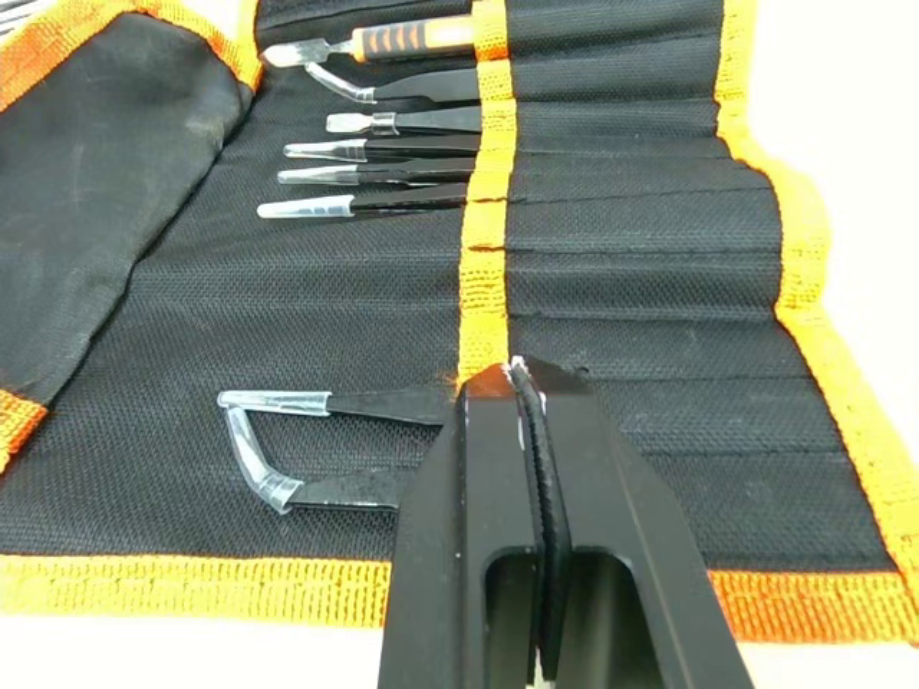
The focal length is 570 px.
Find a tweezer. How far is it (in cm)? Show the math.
Position in the image: (454, 144)
Endpoints: (285, 154), (478, 145)
Size in pixels = sqrt((478 - 285)^2 + (154 - 145)^2) = 193 px
True size ≈ 6.0 cm
Depth = focal length * true size / size in pixels = 570 * 6.0 / 193 = 17.7 cm
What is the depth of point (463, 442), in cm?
7.3
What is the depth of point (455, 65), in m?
0.177
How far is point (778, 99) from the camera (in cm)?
17.7
